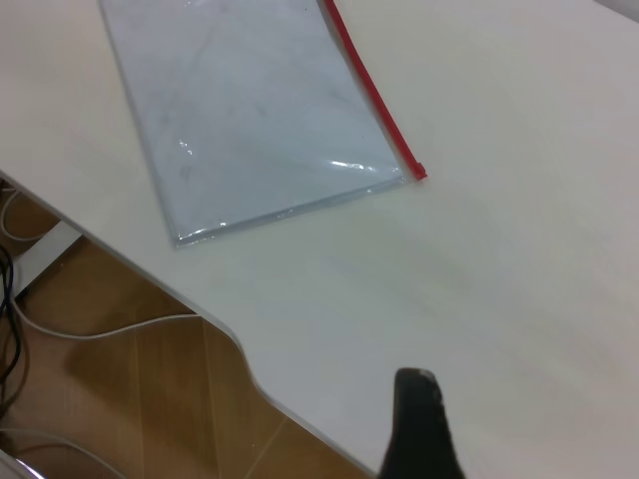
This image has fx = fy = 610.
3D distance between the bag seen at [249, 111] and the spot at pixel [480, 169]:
226 millimetres.
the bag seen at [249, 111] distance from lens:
581 millimetres.
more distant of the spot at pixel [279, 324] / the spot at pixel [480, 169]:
The spot at pixel [480, 169].
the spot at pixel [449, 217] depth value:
547 millimetres.
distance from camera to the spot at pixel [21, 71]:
580 millimetres.
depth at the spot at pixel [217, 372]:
1260 millimetres.
